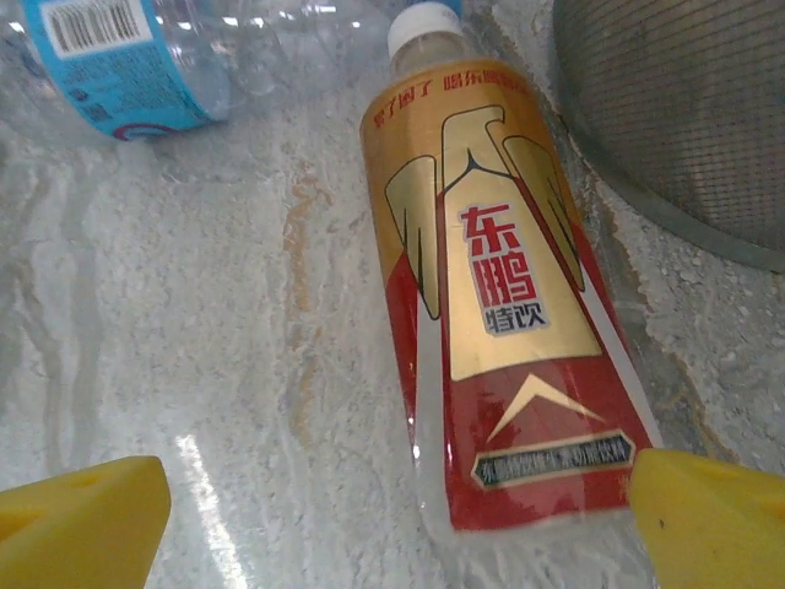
Question: After releasing the red-gold bottle at (503, 308), which way in the camera image should the wrist move to get to the blue-label bottle at (124, 63), right or left?
Answer: left

Question: Which way would a fan aimed from the blue-label bottle at (124, 63) at the red-gold bottle at (503, 308) push the air, left or right as seen by the camera?
Answer: right

Question: Going from the top of the image toward the bottom, which do you get to later: the red-gold bottle at (503, 308) or the blue-label bottle at (124, 63)?
Answer: the red-gold bottle

Question: With y measured upward from the image's bottom edge, which of the red-gold bottle at (503, 308) or the blue-label bottle at (124, 63) comes first when sorting by y descending?
Answer: the blue-label bottle

